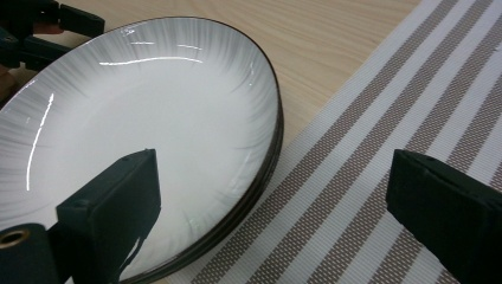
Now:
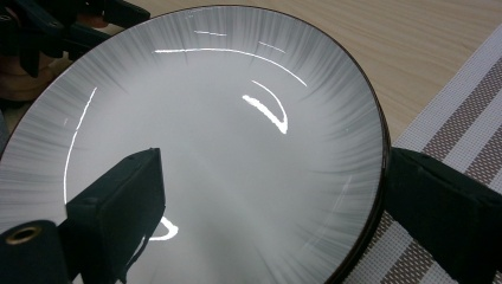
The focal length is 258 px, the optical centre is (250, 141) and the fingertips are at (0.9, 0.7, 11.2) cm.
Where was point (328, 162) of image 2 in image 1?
[247, 140]
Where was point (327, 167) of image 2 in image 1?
[245, 143]
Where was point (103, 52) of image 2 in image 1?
[64, 64]
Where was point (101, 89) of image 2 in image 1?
[63, 95]
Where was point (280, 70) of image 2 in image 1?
[215, 71]
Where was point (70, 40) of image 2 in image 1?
[25, 52]
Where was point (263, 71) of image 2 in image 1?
[202, 73]
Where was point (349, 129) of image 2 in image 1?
[262, 111]
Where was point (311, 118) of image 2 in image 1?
[238, 107]
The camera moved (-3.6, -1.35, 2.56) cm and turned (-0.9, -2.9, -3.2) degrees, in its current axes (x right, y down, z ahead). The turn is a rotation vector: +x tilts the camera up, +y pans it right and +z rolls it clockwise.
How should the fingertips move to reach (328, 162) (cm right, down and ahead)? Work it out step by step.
Same point in image 1: (247, 140)
Lens distortion: small
Without the rotation = (247, 140) rotated by (0.9, 2.9, 3.2) degrees = (260, 136)
Shift in x = 260 - 328 = -68 px
Pixels from centre = 260 - 250 = 10 px
Depth = (focal length * move right - pixels from centre * move ahead) / shift = (258 * (-3.6) - 10 * 2.56) / (-68) = (-928.8 - 25.6) / (-68) = -954.4 / (-68) = 14.0 cm
Right of the camera = (x - centre x) * depth / focal length = (328 - 250) * 14.0 / 258 = 4.2 cm
Down from the camera = (y - centre y) * depth / focal length = (162 - 141) * 14.0 / 258 = 1.1 cm
Offset = (right, down, depth) - fingertips = (4.2, 1.1, 14.0) - (0.9, 0.7, 11.2) = (3.3, 0.4, 2.8) cm
If I closed now, would that point be between the fingertips? no
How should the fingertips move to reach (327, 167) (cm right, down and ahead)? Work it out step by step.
Same point in image 1: (245, 143)
Lens distortion: small
Without the rotation = (245, 143) rotated by (0.9, 2.9, 3.2) degrees = (258, 139)
Shift in x = 258 - 327 = -69 px
Pixels from centre = 258 - 250 = 8 px
Depth = (focal length * move right - pixels from centre * move ahead) / shift = (258 * (-3.6) - 8 * 2.56) / (-69) = (-928.8 - 20.48) / (-69) = -949.28 / (-69) = 13.8 cm
Right of the camera = (x - centre x) * depth / focal length = (327 - 250) * 13.8 / 258 = 4.1 cm
Down from the camera = (y - centre y) * depth / focal length = (167 - 141) * 13.8 / 258 = 1.4 cm
Offset = (right, down, depth) - fingertips = (4.1, 1.4, 13.8) - (0.9, 0.7, 11.2) = (3.2, 0.7, 2.6) cm
If I closed now, would that point be between the fingertips? no
